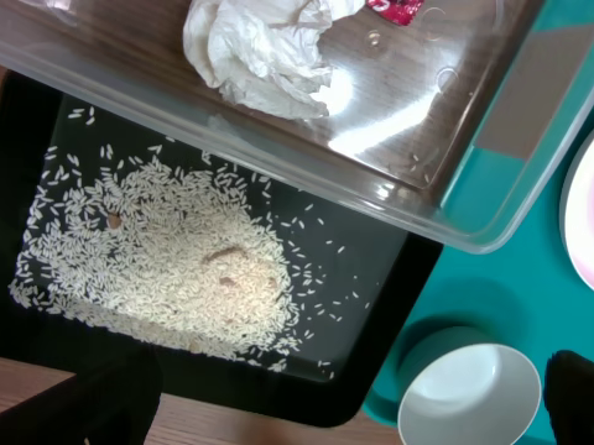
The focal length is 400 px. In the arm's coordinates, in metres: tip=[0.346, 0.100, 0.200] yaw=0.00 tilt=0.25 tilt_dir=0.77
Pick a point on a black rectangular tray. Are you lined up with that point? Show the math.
Black rectangular tray: at (14, 333)
Going straight down, the gripper lands at: (302, 191)
Error right in the image ≈ -0.201 m
Error up in the image ≈ -0.094 m
Image right, in the arm's axes = (cos(yaw), sin(yaw)) = (cos(0.00), sin(0.00)) = (1.000, 0.000)
Image up, in the arm's axes = (-sin(yaw), cos(yaw)) = (0.000, 1.000)
Move = error right × image right + error up × image up = -0.201 × (1.000, 0.000) + (-0.094) × (0.000, 1.000) = (-0.201, -0.094) m
Target = tip + move = (0.346, 0.100) + (-0.201, -0.094) = (0.145, 0.006) m
Distance to move = √((-0.201)² + (-0.094)²) = 0.222 m
Lined up (within 0.02 m)? 0.222 ≥ 0.02, so no
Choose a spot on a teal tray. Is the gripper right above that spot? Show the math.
Teal tray: at (515, 292)
Going straight down, the gripper lands at: (302, 191)
Error right in the image ≈ 0.180 m
Error up in the image ≈ -0.092 m
Image right, in the arm's axes = (cos(yaw), sin(yaw)) = (cos(0.00), sin(0.00)) = (1.000, 0.000)
Image up, in the arm's axes = (-sin(yaw), cos(yaw)) = (0.000, 1.000)
Move = error right × image right + error up × image up = 0.180 × (1.000, 0.000) + (-0.092) × (0.000, 1.000) = (0.180, -0.092) m
Target = tip + move = (0.346, 0.100) + (0.180, -0.092) = (0.526, 0.008) m
Distance to move = √(0.180² + (-0.092)²) = 0.202 m
Lined up (within 0.02 m)? 0.202 ≥ 0.02, so no
